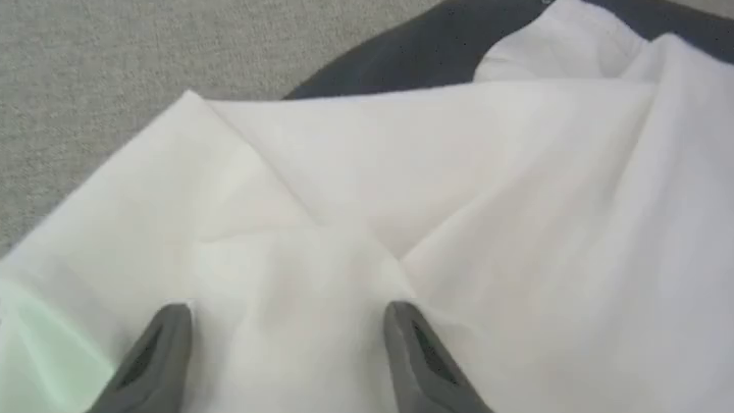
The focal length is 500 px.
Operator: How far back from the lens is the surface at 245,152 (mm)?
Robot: approx. 130 millimetres
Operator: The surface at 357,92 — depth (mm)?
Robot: approx. 150 millimetres
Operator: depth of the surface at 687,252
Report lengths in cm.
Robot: approx. 12.5 centimetres
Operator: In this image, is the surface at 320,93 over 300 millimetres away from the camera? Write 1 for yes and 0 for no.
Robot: 0
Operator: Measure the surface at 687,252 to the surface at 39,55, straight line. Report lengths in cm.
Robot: approx. 19.4 centimetres
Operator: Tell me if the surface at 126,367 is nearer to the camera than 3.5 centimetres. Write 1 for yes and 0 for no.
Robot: 0
